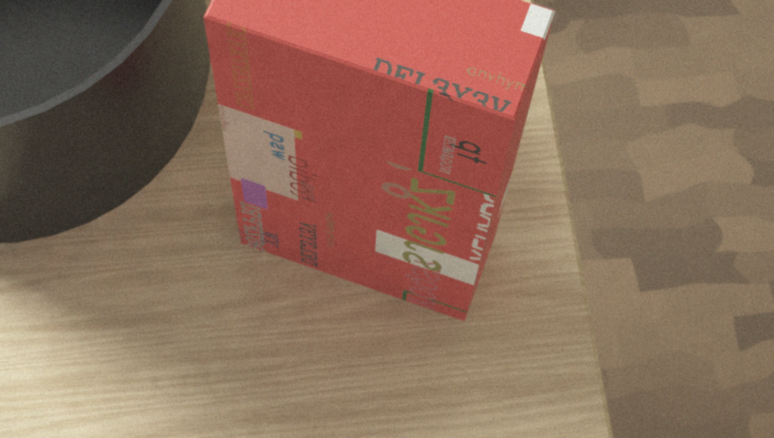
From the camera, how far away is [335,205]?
1.536ft

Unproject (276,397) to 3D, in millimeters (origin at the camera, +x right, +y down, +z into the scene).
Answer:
(-41, 67, 509)

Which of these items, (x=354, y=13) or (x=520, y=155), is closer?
(x=354, y=13)

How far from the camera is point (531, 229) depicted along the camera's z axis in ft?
1.772

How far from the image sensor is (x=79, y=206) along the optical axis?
519 millimetres

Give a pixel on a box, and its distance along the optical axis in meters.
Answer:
(376, 133), 0.410 meters

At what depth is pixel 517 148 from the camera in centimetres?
45.4

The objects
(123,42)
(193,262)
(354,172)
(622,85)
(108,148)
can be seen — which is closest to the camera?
(354,172)

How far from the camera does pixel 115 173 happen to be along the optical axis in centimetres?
51.4

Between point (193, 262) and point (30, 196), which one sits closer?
point (30, 196)

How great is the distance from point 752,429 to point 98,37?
1.023 m

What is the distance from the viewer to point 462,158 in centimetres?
40.5

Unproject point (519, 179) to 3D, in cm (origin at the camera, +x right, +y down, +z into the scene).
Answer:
(5.3, -1.6, 54.9)

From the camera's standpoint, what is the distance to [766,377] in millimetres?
1433

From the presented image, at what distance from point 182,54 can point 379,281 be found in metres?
0.112

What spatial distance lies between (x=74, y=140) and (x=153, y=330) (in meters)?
0.085

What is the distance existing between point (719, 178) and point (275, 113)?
3.862 feet

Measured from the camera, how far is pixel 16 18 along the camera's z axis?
567 mm
